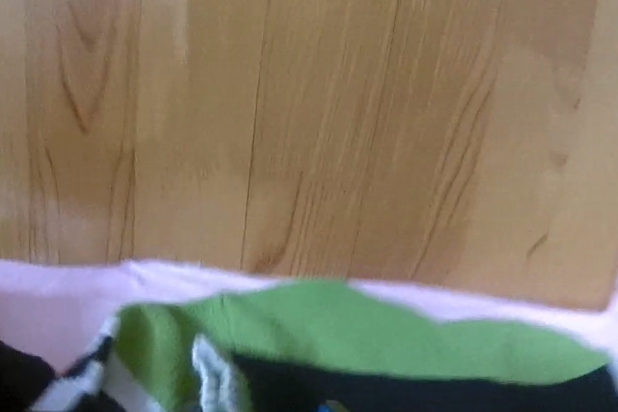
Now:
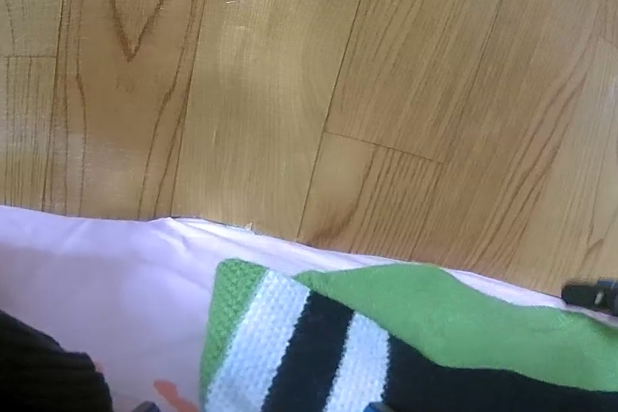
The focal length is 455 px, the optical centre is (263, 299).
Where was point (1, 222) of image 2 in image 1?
out of view
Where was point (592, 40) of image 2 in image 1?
[496, 44]
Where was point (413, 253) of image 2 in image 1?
[350, 272]
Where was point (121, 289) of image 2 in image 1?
[82, 318]
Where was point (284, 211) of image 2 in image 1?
[227, 246]
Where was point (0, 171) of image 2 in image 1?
out of view
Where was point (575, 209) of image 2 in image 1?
[508, 210]
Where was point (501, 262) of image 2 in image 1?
[439, 269]
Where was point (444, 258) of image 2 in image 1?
[381, 273]
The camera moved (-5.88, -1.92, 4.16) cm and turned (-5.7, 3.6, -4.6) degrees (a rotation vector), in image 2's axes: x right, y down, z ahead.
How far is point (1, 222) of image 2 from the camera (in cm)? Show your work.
Match in image 1: out of view, so can't triangulate
Estimated depth ~ 26.2 cm
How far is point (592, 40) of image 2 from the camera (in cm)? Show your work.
Match in image 1: (496, 44)
Lens distortion: too large to triangulate
Estimated depth ~ 21.4 cm
